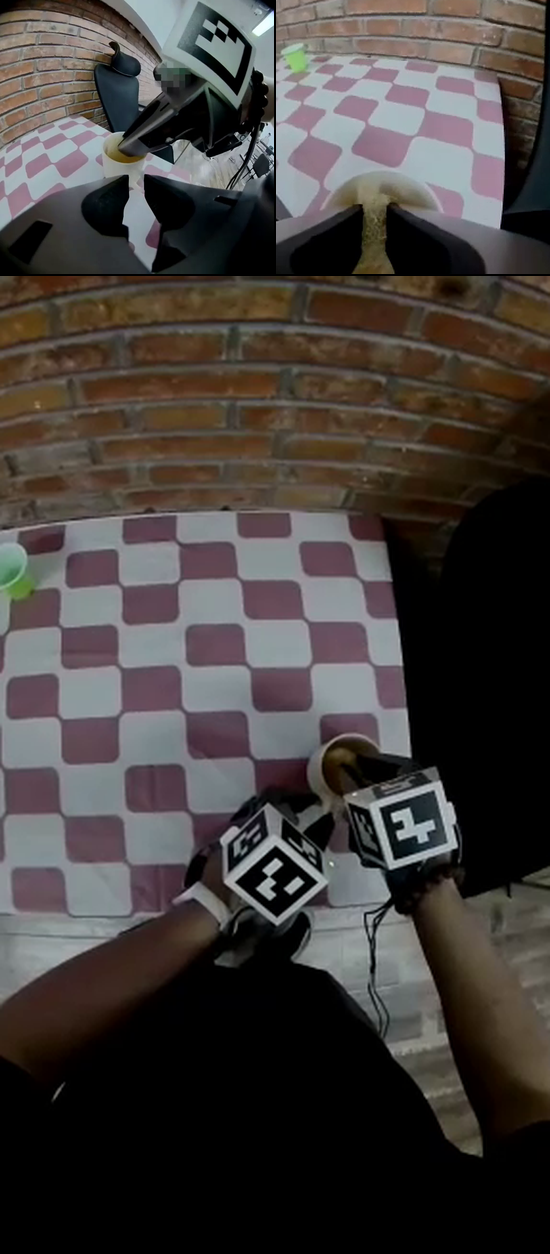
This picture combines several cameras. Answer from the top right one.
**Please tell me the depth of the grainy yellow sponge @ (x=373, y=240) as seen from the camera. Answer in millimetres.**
113 mm.

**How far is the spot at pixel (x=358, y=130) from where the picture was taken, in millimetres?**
285 mm.

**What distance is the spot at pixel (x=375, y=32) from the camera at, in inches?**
16.8 in.

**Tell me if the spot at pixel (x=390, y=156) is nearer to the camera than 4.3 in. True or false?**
False.

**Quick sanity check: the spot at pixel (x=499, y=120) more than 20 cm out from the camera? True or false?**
True.

